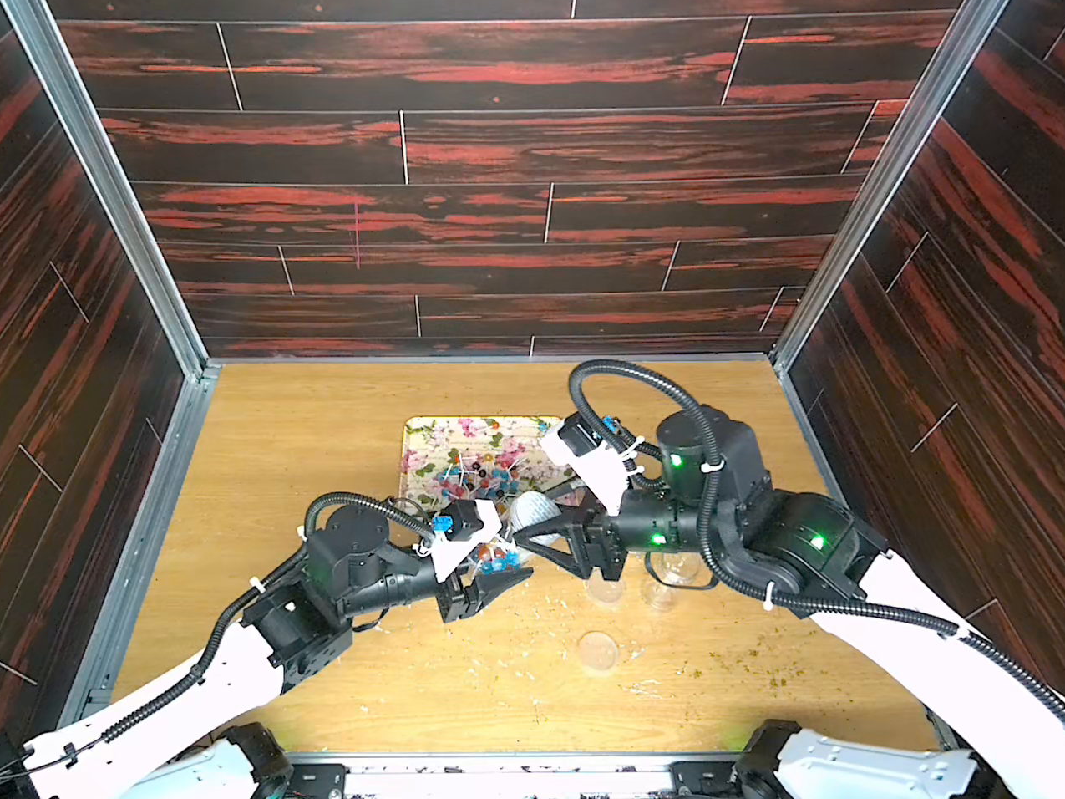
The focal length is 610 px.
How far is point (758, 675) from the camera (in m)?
0.844
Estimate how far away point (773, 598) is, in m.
0.452
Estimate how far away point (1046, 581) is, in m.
0.695
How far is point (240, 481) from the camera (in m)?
1.040
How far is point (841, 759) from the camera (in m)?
0.585
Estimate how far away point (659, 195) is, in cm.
95.9
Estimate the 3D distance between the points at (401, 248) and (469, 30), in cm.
34.6
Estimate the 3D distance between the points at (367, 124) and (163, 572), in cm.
73.9
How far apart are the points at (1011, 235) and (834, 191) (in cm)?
28.9
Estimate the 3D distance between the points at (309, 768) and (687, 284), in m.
0.965
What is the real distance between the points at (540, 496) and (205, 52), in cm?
71.9
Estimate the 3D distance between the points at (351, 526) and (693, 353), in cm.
90.8
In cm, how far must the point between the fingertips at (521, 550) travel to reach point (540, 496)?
7.8
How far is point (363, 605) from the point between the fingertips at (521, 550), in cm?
18.0
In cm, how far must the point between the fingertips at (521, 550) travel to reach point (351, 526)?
20.7
